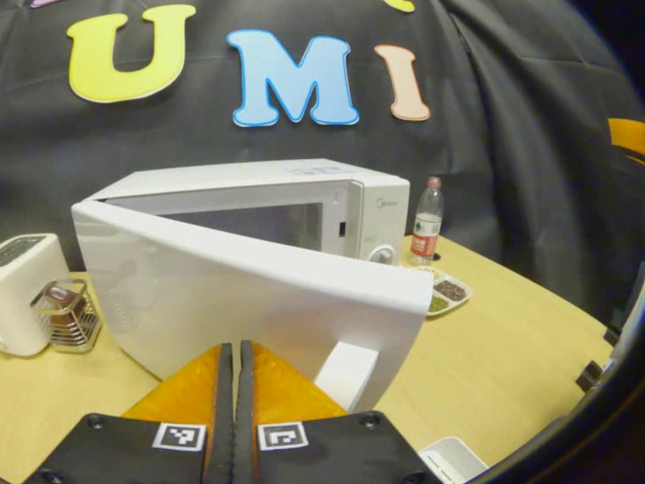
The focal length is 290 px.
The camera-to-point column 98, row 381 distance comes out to 26.6cm.
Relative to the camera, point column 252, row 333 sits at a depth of 16.0cm.
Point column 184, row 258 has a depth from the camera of 15.8cm.
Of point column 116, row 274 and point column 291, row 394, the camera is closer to point column 291, row 394.
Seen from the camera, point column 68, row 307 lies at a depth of 28.0cm.
